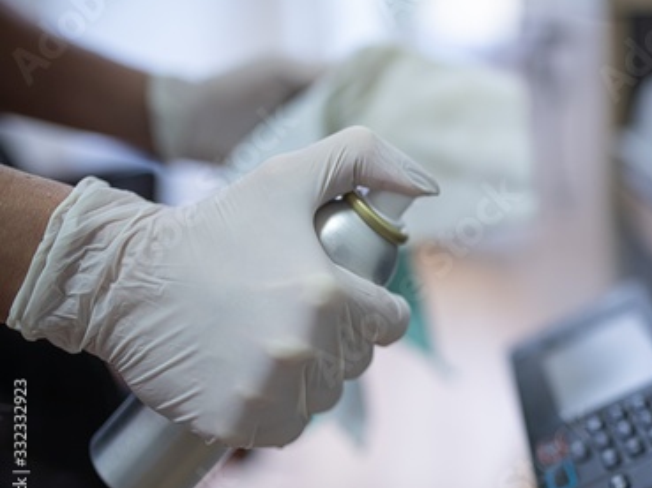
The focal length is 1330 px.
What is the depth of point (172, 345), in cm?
55.0
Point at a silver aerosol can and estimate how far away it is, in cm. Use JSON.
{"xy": [182, 453], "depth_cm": 57.7}
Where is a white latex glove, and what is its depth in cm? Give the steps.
Position in the image: (223, 290)
Endpoints: (7, 322), (435, 191)
Size in the image = √((435 − 7)² + (322 − 191)²) = 448 px
Real size ≈ 18.5 cm
Distance = focal length × real size / size in the image = 1330 × 18.5 / 448 = 54.9 cm
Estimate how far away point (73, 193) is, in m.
0.56
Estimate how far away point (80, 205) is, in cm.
55.4
